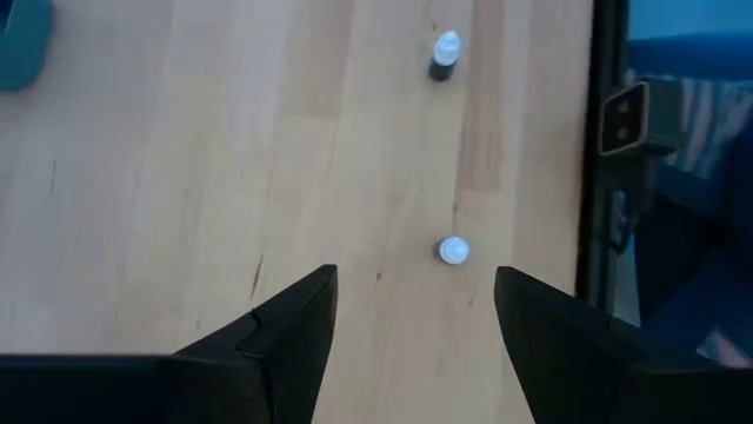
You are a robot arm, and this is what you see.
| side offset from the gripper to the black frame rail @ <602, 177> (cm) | right by 16 |
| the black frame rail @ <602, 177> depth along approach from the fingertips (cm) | 18 |
